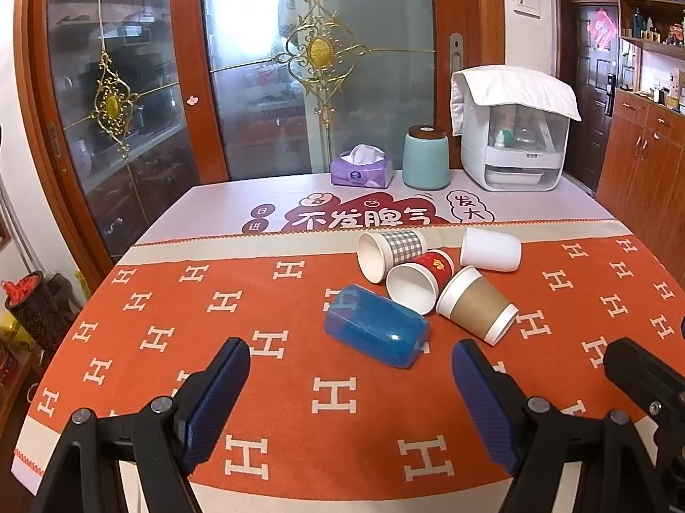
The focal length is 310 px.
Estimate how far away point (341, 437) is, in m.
0.272
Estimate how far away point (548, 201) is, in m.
0.656
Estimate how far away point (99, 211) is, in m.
0.948
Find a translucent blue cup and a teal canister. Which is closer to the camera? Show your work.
Translucent blue cup: at (384, 330), depth ≈ 32.9 cm
Teal canister: at (426, 159), depth ≈ 67.0 cm
Comparison: 32.9 < 67.0
Closer to the camera: translucent blue cup
